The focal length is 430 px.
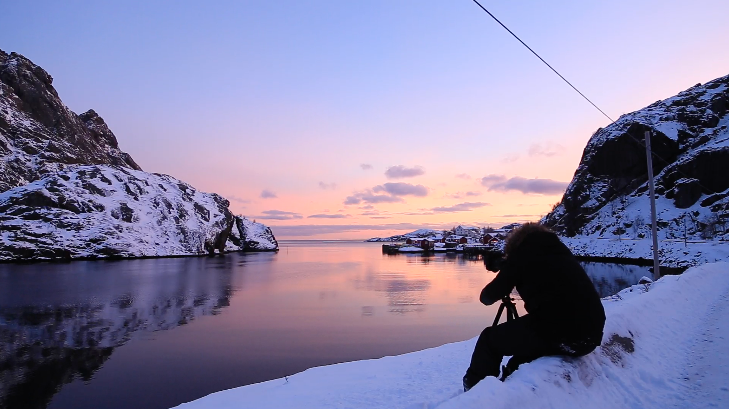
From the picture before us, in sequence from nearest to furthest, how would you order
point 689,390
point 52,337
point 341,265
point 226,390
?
point 689,390
point 226,390
point 52,337
point 341,265

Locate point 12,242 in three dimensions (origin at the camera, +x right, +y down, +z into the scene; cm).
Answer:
(-5773, 625, 7062)

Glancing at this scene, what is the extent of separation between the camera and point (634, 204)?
7881 cm

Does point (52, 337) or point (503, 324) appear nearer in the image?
point (503, 324)

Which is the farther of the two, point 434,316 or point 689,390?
point 434,316

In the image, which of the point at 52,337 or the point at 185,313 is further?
the point at 185,313

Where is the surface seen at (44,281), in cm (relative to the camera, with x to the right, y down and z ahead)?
(-2812, 673, 3784)

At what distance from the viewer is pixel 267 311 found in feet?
75.0

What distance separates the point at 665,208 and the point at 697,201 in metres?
4.35

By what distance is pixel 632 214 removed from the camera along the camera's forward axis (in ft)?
249

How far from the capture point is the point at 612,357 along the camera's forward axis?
17.2 feet

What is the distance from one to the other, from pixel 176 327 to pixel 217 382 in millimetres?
8601

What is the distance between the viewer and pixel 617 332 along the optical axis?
596cm

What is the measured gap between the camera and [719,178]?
69.8 m

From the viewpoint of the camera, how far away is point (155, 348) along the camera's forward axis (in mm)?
14688

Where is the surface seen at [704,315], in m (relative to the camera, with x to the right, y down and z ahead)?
(7.63, 2.49, 9.68)

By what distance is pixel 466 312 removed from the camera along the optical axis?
21.7 meters

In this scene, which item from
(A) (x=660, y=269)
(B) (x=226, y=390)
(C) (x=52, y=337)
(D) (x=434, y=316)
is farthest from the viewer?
(A) (x=660, y=269)

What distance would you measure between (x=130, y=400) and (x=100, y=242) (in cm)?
8099

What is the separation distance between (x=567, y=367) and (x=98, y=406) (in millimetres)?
10079

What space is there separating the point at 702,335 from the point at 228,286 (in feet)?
108

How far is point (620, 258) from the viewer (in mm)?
59812

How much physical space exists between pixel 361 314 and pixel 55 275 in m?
39.0
